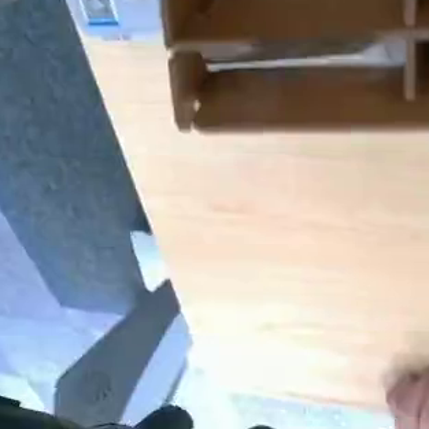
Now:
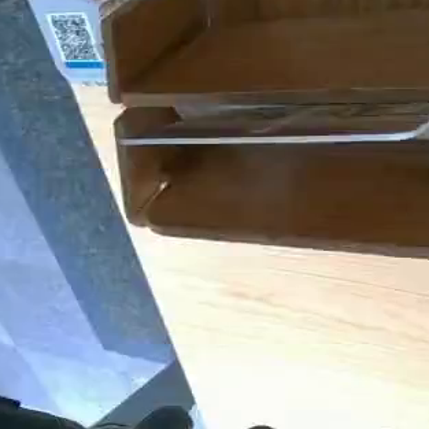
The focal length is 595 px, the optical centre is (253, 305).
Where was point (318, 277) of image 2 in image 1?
[284, 186]
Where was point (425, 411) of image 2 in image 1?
[369, 295]
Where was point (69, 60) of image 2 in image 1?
[91, 20]
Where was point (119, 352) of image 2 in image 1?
[76, 309]
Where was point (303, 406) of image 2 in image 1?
[273, 303]
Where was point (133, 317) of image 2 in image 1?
[89, 272]
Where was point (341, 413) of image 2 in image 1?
[304, 304]
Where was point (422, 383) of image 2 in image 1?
[367, 268]
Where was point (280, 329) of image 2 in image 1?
[253, 235]
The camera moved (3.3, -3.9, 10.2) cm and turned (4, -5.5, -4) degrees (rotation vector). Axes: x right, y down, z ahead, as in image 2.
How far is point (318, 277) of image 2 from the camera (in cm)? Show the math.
Same point in image 1: (284, 186)
Lens distortion: small
With the camera's turn undone = (284, 186) rotated by (-4, 5.5, 4) degrees = (348, 232)
Disparity in y = 232 − 277 = -45 px
Pixels from centre = 232 − 305 = -73 px
Depth = (focal length × move down − pixels from centre × move ahead) / disparity = (595 × (-3.9) − (-73) × 10.2) / (-45) = (-2320.5 − (-744.6)) / (-45) = -1575.9 / (-45) = 35.0 cm
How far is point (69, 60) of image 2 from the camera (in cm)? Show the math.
Same point in image 1: (91, 20)
Lens distortion: small
With the camera's turn undone = (91, 20) rotated by (-4, 5.5, 4) degrees = (173, 66)
Disparity in x = 173 − 69 = 104 px
Pixels from centre = 173 − 253 = -80 px
Depth = (focal length × move right − pixels from centre × move ahead) / disparity = (595 × 3.3 − (-80) × 10.2) / 104 = (1963.5 − (-816)) / 104 = 2779.5 / 104 = 26.7 cm
